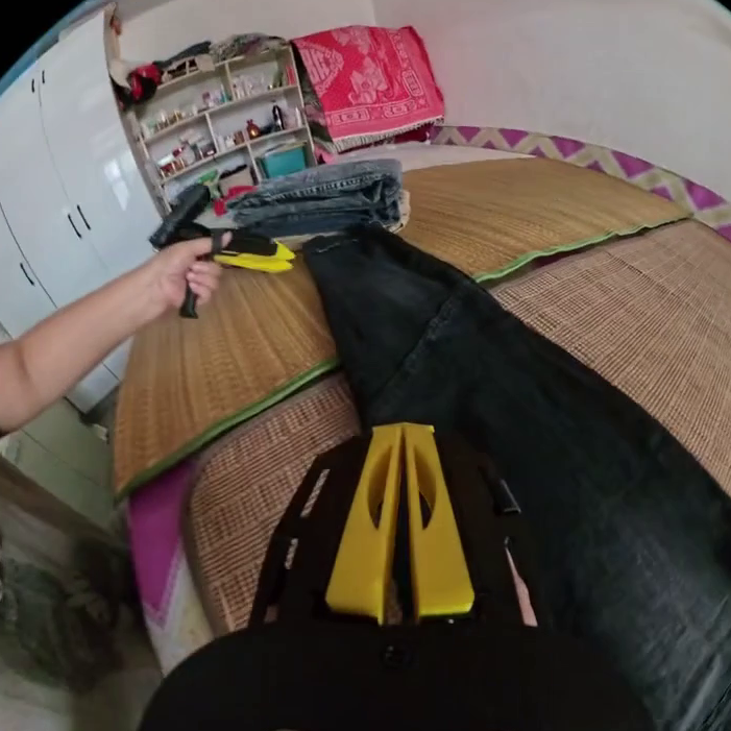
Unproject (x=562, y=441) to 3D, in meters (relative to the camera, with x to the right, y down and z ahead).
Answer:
(0.200, 0.071, 0.250)

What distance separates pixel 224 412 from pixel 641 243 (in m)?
1.11

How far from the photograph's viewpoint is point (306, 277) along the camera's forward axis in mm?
629

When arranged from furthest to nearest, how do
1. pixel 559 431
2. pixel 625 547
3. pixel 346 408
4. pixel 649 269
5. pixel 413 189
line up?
pixel 413 189 > pixel 649 269 > pixel 346 408 > pixel 559 431 > pixel 625 547

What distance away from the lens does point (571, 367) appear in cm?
31.7

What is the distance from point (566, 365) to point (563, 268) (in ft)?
1.04

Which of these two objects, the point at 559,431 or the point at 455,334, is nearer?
the point at 559,431

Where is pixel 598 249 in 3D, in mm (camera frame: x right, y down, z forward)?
(553, -320, 568)

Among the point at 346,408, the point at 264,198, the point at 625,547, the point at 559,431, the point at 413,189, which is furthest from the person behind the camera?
the point at 413,189

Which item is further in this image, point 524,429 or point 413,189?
point 413,189

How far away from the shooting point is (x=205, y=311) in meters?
0.65

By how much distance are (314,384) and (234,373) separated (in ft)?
0.51

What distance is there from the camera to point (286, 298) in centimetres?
58.4

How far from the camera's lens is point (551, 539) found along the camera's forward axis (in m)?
0.19

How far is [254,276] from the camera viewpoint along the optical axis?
70.5cm

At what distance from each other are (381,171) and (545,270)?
469 mm

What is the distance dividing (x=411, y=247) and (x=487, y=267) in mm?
154

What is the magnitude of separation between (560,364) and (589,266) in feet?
1.23

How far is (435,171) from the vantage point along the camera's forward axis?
128.3 cm

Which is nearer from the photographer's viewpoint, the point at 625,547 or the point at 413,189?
the point at 625,547

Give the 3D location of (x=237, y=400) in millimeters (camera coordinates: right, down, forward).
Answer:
(-190, 46, 415)

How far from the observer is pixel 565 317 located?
1.339 feet

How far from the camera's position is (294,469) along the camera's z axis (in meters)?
0.32
